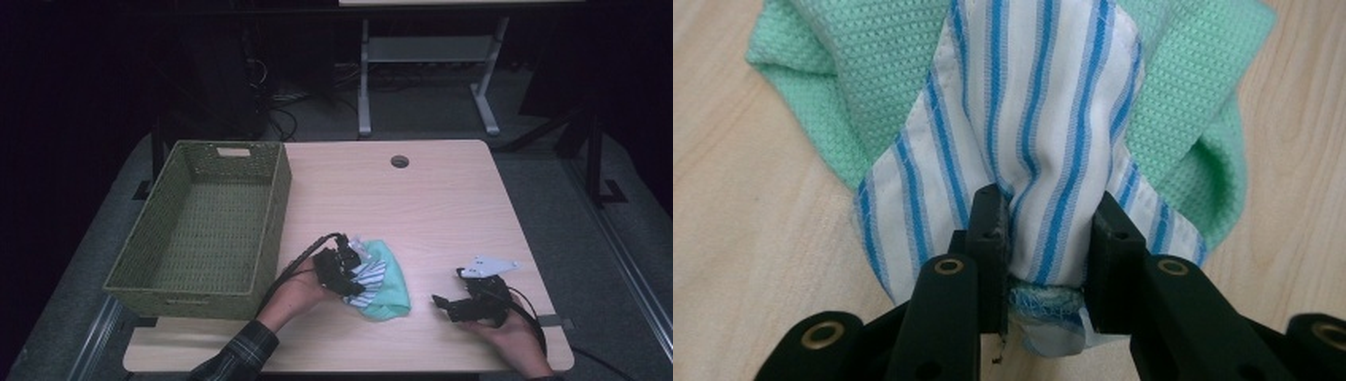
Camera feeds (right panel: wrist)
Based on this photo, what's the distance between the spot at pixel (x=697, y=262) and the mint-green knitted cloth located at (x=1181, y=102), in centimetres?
15.8 centimeters
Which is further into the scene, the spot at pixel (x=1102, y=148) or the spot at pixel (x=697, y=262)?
The spot at pixel (x=697, y=262) is further away.
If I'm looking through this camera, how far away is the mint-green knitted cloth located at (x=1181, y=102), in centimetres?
That's 10.4 centimeters.
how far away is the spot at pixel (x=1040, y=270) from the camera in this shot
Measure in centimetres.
It's about 8.6 centimeters away.
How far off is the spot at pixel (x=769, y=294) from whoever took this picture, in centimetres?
Close to 10.8 centimeters.
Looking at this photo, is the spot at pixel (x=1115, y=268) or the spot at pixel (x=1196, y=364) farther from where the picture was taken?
That's the spot at pixel (x=1115, y=268).
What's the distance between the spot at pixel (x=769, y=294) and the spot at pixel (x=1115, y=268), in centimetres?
The distance is about 10.6 centimeters.
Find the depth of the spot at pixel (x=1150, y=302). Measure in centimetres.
The depth is 6.7 centimeters.
